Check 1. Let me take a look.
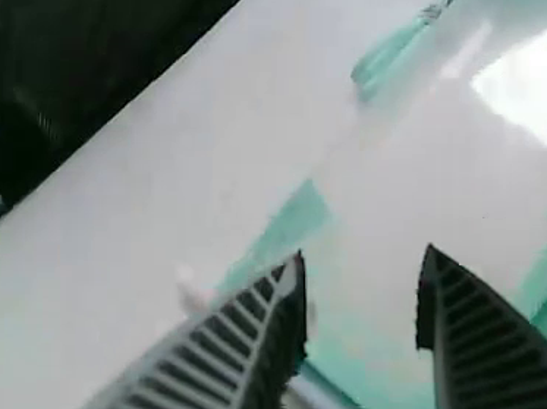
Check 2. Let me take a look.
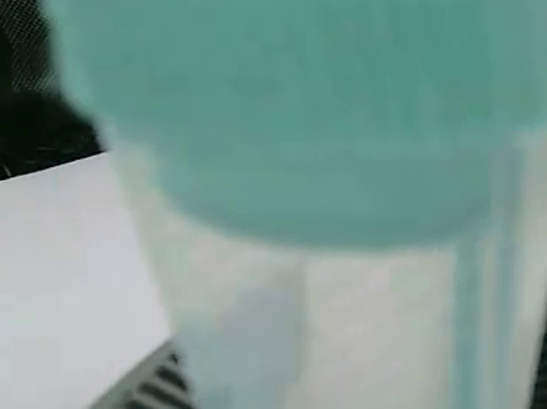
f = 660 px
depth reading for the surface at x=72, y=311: 36 centimetres
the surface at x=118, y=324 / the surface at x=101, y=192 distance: 13 centimetres
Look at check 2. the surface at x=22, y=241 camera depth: 43 centimetres
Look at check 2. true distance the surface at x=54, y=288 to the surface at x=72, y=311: 3 centimetres
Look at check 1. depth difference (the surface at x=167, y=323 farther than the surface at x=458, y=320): 23 centimetres
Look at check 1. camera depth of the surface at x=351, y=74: 37 centimetres
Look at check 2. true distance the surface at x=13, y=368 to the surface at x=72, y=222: 11 centimetres
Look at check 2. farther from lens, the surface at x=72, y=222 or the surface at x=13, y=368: the surface at x=72, y=222
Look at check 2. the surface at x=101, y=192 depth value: 45 centimetres
